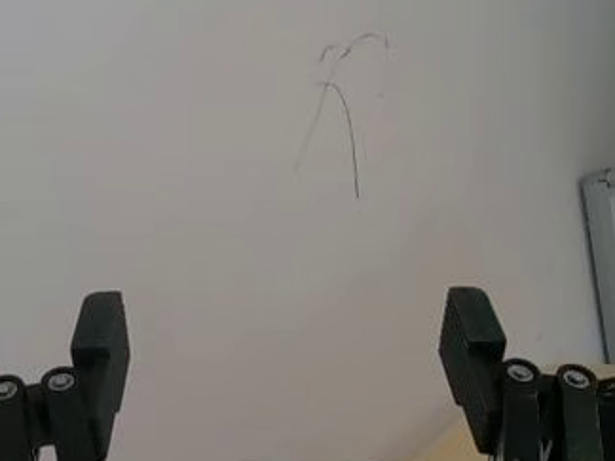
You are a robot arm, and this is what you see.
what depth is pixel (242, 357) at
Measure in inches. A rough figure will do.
Somewhere near 23 inches.
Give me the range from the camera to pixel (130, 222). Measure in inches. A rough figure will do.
The camera is 21 inches from pixel (130, 222).
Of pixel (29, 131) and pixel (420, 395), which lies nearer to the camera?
That's pixel (29, 131).
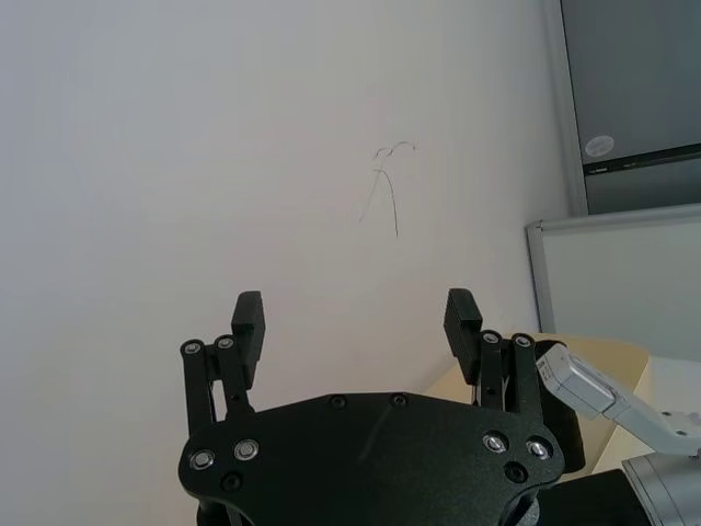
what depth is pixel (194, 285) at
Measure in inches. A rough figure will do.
Somewhere near 19 inches.
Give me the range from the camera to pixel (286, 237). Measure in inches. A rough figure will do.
The camera is 22 inches from pixel (286, 237).
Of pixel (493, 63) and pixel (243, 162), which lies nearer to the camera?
That's pixel (243, 162).
